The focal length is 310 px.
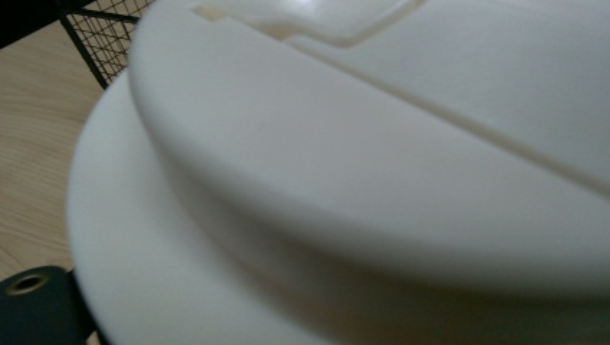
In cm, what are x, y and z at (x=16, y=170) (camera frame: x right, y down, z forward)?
(-24.8, -0.2, 26.7)

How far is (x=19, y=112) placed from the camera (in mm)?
318

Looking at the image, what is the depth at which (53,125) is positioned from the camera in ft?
0.992

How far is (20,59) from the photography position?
38.8 centimetres

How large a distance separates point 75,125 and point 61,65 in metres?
0.134

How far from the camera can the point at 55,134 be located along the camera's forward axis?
0.294 meters

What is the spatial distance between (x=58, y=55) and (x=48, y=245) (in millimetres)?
292

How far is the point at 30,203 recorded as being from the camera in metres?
0.244

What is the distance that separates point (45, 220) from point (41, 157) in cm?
7.6

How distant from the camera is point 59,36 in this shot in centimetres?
42.3

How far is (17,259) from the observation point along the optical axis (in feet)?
0.702

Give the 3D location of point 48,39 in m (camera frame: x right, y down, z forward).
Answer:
(-0.347, -0.180, 0.421)

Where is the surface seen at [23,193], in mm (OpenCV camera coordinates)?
(-227, 17, 251)

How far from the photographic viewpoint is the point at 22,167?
10.61 inches

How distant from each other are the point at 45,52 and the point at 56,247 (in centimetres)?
31.6

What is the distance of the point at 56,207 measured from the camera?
240 millimetres
